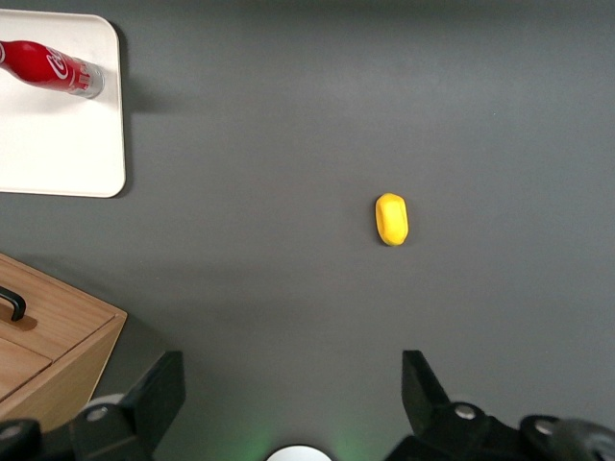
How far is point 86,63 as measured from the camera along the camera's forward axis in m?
0.532

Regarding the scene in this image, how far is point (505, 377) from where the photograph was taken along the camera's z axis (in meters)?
0.656

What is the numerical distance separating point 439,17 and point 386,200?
0.908 feet

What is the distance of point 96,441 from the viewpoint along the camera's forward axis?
83 mm

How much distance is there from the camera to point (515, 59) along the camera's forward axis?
1.796 ft

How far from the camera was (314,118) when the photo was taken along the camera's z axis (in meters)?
0.566

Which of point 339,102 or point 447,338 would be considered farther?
point 447,338

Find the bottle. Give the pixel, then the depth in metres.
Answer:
(48, 68), 0.450 metres

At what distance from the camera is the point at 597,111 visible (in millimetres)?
562

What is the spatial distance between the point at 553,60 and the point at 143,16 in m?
0.611

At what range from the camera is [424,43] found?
21.39 inches

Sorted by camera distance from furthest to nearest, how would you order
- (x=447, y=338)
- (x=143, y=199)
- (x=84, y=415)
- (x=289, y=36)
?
(x=447, y=338)
(x=143, y=199)
(x=289, y=36)
(x=84, y=415)

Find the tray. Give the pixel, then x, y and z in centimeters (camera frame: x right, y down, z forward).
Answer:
(58,145), at (-39.8, -13.4, 57.5)

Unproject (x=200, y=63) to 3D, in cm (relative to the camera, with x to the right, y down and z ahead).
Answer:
(-16.7, -25.0, 55.0)

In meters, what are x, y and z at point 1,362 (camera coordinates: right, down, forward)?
(-0.367, 0.156, 0.434)

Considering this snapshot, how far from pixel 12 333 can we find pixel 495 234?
0.713 m

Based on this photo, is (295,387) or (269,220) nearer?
(269,220)

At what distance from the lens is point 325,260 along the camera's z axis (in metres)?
0.612

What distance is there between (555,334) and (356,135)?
1.605 feet
